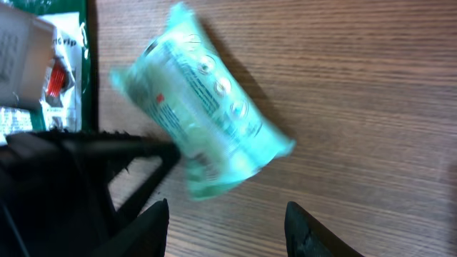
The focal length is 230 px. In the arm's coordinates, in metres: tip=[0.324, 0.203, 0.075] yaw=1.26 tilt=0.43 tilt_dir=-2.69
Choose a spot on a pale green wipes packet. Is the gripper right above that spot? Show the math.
Pale green wipes packet: at (178, 82)
Where the gripper would land: (256, 167)
Error right in the image ≈ -0.056 m
Error up in the image ≈ 0.058 m
Image right, in the arm's axes = (cos(yaw), sin(yaw)) = (cos(1.26), sin(1.26)) = (0.306, 0.952)
Image up, in the arm's axes = (-sin(yaw), cos(yaw)) = (-0.952, 0.306)
Move = error right × image right + error up × image up = -0.056 × (0.306, 0.952) + 0.058 × (-0.952, 0.306) = (-0.072, -0.036) m
Target = tip + move = (0.324, 0.203) + (-0.072, -0.036) = (0.252, 0.167) m
Length of the move = √((-0.072)² + (-0.036)²) = 0.080 m
Lined up (within 0.02 m)? 0.080 ≥ 0.02, so no
